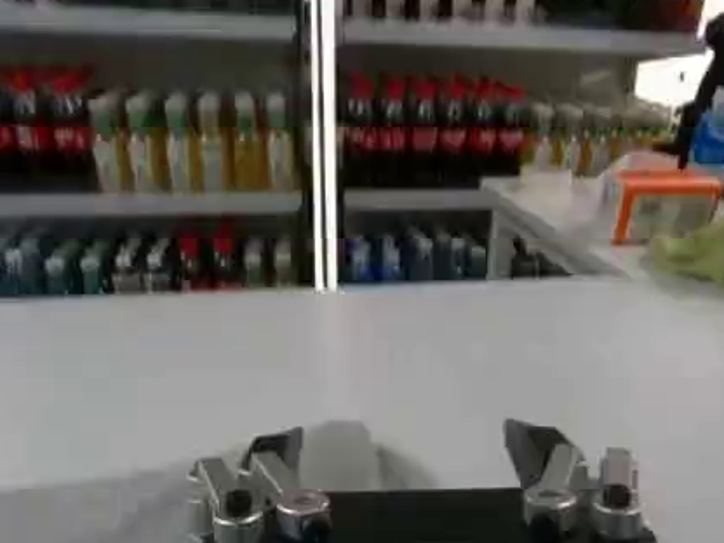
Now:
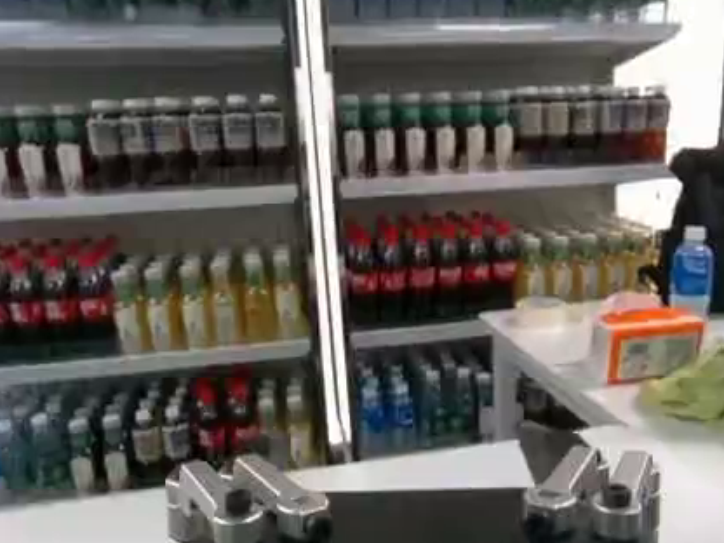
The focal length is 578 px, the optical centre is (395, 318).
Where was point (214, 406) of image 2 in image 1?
[198, 258]
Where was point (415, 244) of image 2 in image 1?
[419, 103]
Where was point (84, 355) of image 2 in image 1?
[59, 190]
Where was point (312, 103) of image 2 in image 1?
out of view
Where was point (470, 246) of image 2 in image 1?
[477, 110]
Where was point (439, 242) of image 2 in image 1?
[445, 103]
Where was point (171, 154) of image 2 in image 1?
out of view
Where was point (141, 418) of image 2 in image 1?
[122, 264]
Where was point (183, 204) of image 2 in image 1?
[169, 28]
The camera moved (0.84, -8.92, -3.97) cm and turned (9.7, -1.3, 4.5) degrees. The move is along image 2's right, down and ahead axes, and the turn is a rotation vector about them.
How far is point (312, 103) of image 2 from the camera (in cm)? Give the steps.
In image 1: out of view, so can't triangulate
Estimated depth ≈ 115.3 cm
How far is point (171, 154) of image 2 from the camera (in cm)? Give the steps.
In image 1: out of view, so can't triangulate
Estimated depth ≈ 128.0 cm
